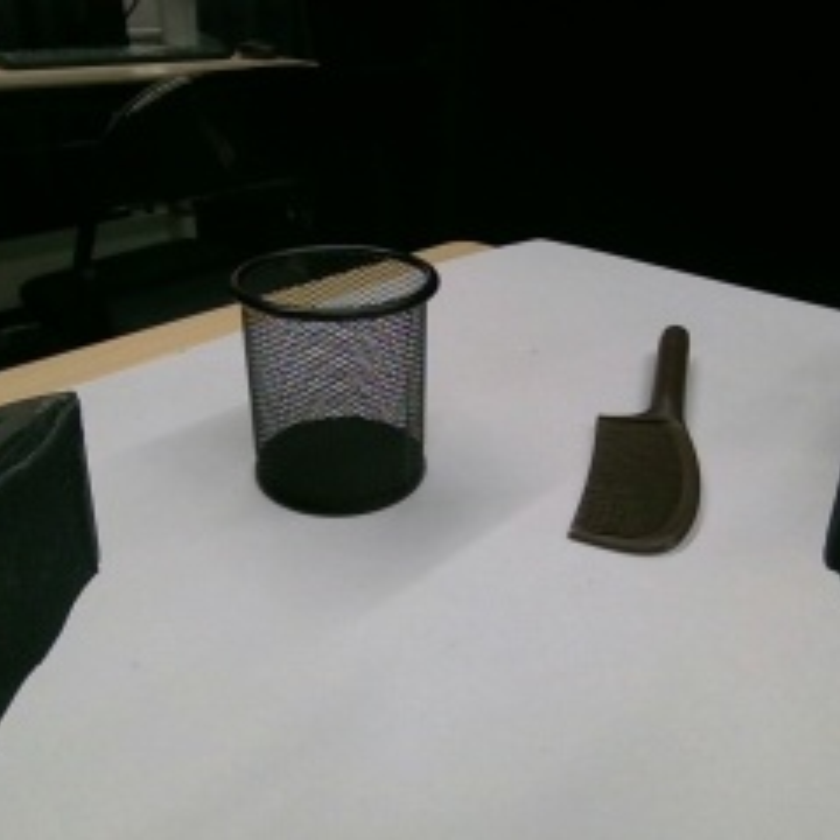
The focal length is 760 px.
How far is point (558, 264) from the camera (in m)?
0.669
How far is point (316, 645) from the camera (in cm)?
27.4
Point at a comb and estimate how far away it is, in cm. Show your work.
Position in the image: (642, 474)
Edges: (595, 425), (694, 450)
Size in pixels = sqrt((694 - 595)^2 + (450 - 425)^2) = 102 px
Actual size: about 5.1 cm
Depth = focal length * actual size / size in pixels = 760 * 5.1 / 102 = 38.0 cm
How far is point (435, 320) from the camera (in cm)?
55.1
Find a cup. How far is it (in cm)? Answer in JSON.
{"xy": [330, 372], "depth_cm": 30.9}
